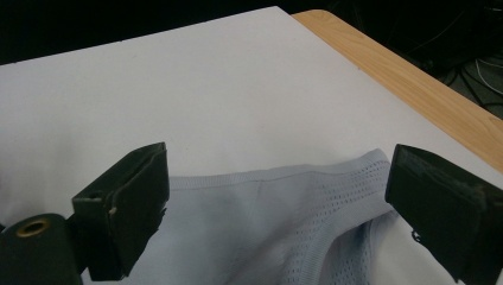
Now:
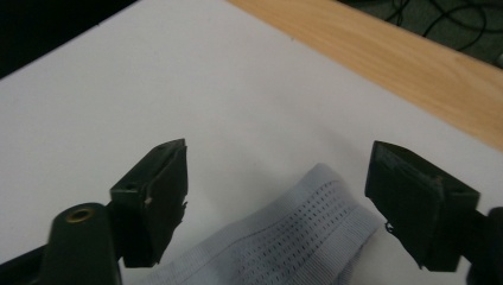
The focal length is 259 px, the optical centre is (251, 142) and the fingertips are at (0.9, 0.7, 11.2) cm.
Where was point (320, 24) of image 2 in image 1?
[380, 66]
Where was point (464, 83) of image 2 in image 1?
[493, 136]
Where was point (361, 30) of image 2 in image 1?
[413, 79]
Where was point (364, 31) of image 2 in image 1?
[416, 80]
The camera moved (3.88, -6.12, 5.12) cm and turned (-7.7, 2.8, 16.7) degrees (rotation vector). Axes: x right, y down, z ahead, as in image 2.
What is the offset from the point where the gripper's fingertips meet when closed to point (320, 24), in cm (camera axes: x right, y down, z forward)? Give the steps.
In image 1: (380, 66)
Lens distortion: small
With the camera's turn undone = (380, 66) rotated by (7.7, -2.8, -16.7) degrees = (339, -5)
Disparity in y = -5 - 24 = -29 px
Pixels from centre = -5 - 142 = -147 px
Depth = (focal length * move down - pixels from centre * move ahead) / disparity = (259 * (-6.12) - (-147) * 5.12) / (-29) = (-1585.08 - (-752.64)) / (-29) = -832.44 / (-29) = 28.7 cm
Right of the camera: about 7.8 cm
Down from the camera: about -13.2 cm
Offset = (right, down, depth) - fingertips = (7.8, -13.2, 28.7) - (0.9, 0.7, 11.2) = (6.9, -13.9, 17.5) cm
Between the fingers? no
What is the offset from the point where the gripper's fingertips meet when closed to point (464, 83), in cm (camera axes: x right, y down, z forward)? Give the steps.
In image 1: (493, 136)
Lens distortion: small
With the camera's turn undone = (493, 136) rotated by (7.7, -2.8, -16.7) degrees = (461, 35)
Disparity in y = 35 - 83 = -48 px
Pixels from centre = 35 - 142 = -107 px
Depth = (focal length * move down - pixels from centre * move ahead) / disparity = (259 * (-6.12) - (-107) * 5.12) / (-48) = (-1585.08 - (-547.84)) / (-48) = -1037.24 / (-48) = 21.6 cm
Right of the camera: about 18.0 cm
Down from the camera: about -5.0 cm
Offset = (right, down, depth) - fingertips = (18.0, -5.0, 21.6) - (0.9, 0.7, 11.2) = (17.1, -5.7, 10.4) cm
Between the fingers? no
